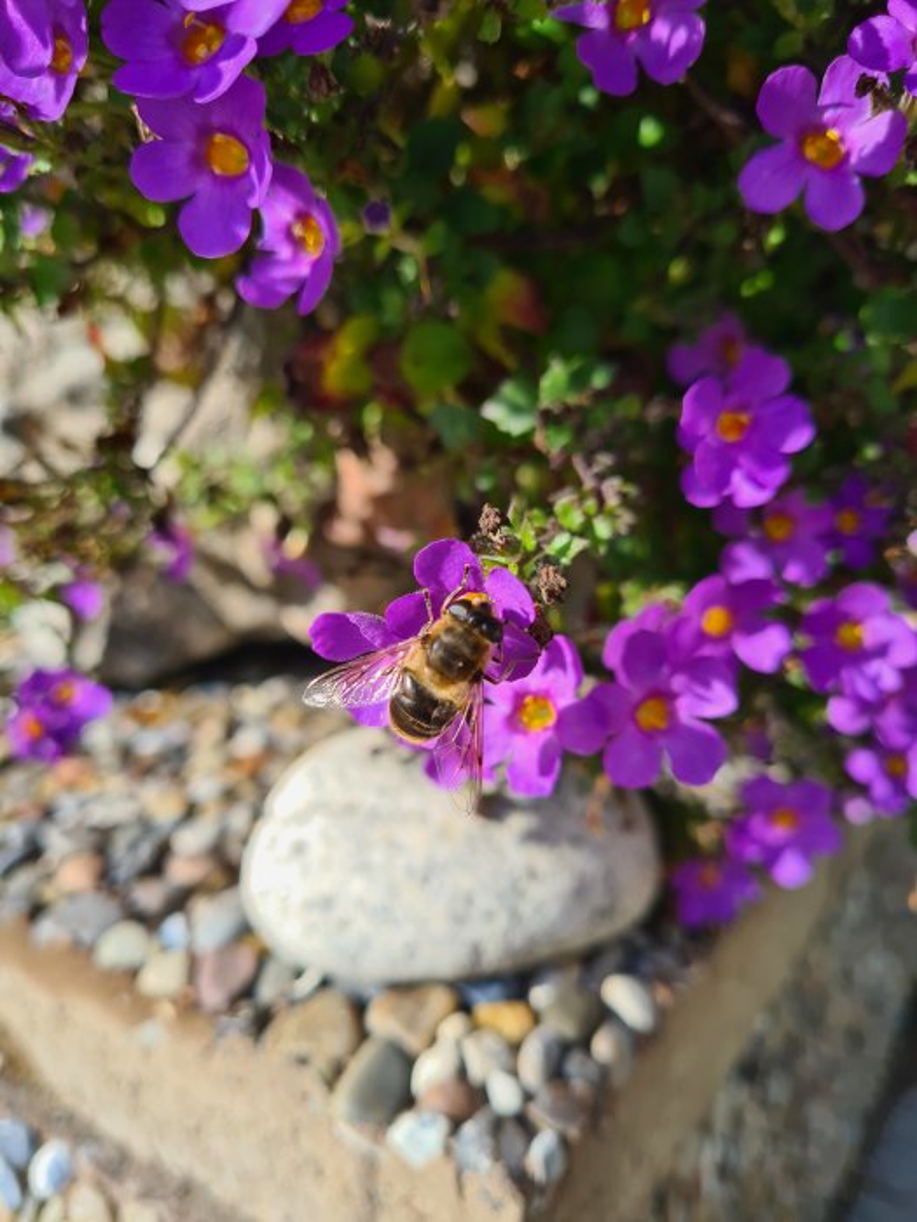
- Distance from camera: which is greater, pixel <620, 583> or pixel <453, 686>?
[a] pixel <453, 686>
[b] pixel <620, 583>
- [b] pixel <620, 583>
- Looking at this photo, is pixel <313, 901> or pixel <367, 199> farther from where the picture was taken?
[a] pixel <313, 901>
[b] pixel <367, 199>
- [a] pixel <313, 901>
- Quick one: depth of the hoverfly near <428, 685>?
[a] 10.8 centimeters
[b] 15.3 centimeters
[c] 30.2 centimeters
[d] 21.5 centimeters
- [b] 15.3 centimeters
- How far off is the hoverfly near <428, 685> from the purple flower near <413, 617> in centimeters?
- 0.7 centimeters
- What's the range from the camera to the purple flower near <413, 617>?
[a] 10.0 centimeters
[b] 6.8 centimeters
[c] 14.9 centimeters
[d] 22.0 centimeters
- [c] 14.9 centimeters
- How far is pixel <620, 583> to pixel <313, 901>?
[a] 2.8 centimeters
[b] 5.0 centimeters
[c] 8.9 centimeters
- [b] 5.0 centimeters
